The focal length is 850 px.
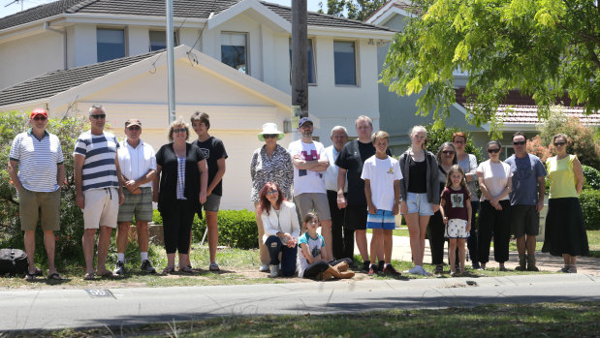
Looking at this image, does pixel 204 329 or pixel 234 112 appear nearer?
pixel 204 329

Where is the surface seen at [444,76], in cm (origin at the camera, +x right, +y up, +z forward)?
(279, 178, 1647)

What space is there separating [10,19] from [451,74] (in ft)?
62.6

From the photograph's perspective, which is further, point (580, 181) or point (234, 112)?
point (234, 112)

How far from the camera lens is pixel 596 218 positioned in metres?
22.9

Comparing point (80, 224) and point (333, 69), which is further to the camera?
point (333, 69)

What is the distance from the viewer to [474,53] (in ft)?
52.3

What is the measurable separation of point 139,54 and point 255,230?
9802 millimetres

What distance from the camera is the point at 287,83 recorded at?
26797mm

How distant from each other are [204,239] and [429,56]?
5806 millimetres

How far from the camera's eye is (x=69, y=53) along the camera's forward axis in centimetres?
2534

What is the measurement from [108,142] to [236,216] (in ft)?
17.6

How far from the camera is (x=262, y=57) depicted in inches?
1035

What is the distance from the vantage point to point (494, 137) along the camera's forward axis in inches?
836

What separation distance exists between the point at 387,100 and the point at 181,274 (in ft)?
72.0

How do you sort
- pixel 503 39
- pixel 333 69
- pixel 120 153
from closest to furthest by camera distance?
pixel 120 153 < pixel 503 39 < pixel 333 69

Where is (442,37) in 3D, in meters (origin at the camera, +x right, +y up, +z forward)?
(2.67, 2.47, 15.94)

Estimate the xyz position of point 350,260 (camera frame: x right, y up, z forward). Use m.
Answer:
(0.70, -1.27, 11.88)

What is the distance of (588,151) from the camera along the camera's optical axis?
28109mm

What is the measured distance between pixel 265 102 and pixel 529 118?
10.9 meters

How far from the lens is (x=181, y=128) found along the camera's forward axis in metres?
11.7

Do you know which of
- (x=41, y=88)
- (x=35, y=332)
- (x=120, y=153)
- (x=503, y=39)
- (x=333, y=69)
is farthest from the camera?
(x=333, y=69)

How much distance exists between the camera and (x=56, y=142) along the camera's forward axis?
35.1 ft
